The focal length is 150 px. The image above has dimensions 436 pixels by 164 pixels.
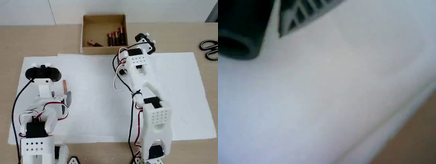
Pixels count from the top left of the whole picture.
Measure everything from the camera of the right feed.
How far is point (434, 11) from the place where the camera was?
0.109 metres

